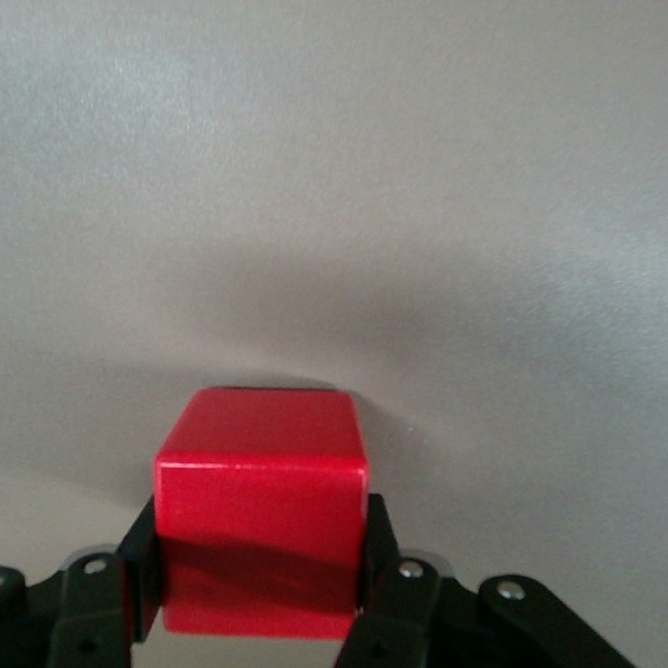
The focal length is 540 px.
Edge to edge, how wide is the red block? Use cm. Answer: 4.9
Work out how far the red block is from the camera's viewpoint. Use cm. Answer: 12.4
